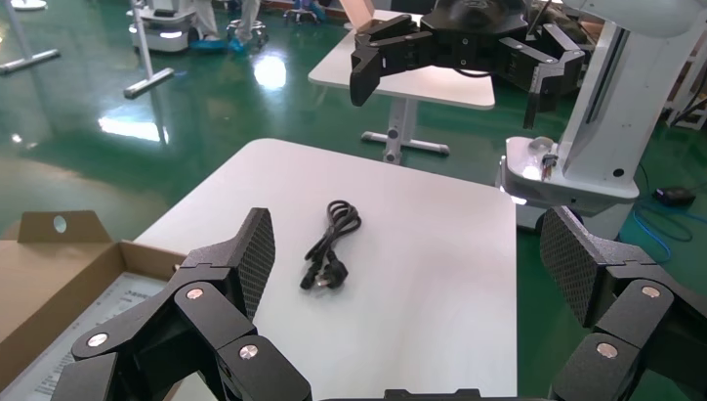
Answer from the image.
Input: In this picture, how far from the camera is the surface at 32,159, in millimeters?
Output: I'd say 2301 millimeters.
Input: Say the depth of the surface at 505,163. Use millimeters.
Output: Somewhere near 1936 millimeters.
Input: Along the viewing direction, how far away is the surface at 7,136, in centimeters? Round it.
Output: Close to 249 centimeters.
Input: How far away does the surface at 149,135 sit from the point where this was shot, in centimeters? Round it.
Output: The surface at 149,135 sits about 258 centimeters away.
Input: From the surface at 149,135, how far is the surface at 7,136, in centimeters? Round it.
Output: Approximately 75 centimeters.
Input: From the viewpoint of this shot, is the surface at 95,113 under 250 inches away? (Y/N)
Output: Y
